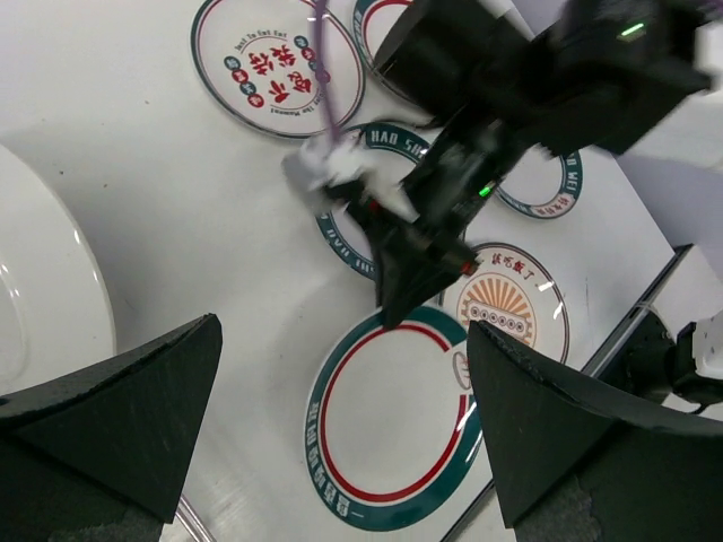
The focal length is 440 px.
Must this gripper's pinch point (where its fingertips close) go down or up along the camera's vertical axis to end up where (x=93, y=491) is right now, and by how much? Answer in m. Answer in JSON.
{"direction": "down", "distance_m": 0.023}

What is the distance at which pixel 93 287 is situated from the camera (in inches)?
10.23

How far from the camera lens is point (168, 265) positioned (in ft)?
1.379

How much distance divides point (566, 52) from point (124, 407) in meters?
0.249

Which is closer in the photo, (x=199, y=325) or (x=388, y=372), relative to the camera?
(x=199, y=325)

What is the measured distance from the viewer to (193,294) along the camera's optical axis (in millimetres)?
423

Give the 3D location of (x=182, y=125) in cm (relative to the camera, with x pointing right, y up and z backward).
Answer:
(-18.4, 15.3, -45.5)

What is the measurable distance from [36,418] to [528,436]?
3.59 inches

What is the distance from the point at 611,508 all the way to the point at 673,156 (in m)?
0.258

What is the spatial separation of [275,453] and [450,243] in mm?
265

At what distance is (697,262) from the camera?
2.438 ft

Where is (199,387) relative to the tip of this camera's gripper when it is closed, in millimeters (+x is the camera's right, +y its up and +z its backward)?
(-42, -16, 17)

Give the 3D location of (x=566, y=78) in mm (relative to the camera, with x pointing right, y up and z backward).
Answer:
(107, 101, -226)

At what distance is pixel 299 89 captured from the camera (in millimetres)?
518

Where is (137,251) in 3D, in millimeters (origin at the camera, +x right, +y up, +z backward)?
(-209, 21, -412)

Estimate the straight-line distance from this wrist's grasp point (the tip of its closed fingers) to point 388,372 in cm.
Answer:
30.0

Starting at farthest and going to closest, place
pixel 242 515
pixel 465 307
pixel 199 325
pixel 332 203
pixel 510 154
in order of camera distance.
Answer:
pixel 465 307 > pixel 242 515 > pixel 510 154 > pixel 332 203 > pixel 199 325

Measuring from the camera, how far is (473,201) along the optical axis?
30.3 centimetres

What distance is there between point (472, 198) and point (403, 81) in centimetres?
8.9

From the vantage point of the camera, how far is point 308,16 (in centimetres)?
54.3

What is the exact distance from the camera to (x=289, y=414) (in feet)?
1.423

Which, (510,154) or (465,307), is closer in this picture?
(510,154)

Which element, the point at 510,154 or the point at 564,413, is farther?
the point at 510,154

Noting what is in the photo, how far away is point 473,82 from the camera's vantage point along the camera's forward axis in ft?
0.839

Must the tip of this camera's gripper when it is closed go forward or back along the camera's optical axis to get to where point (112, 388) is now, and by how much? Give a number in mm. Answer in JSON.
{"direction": "back", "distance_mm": 63}

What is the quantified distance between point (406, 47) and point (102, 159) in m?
0.320

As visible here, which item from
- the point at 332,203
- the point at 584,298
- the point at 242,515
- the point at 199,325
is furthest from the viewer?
the point at 584,298
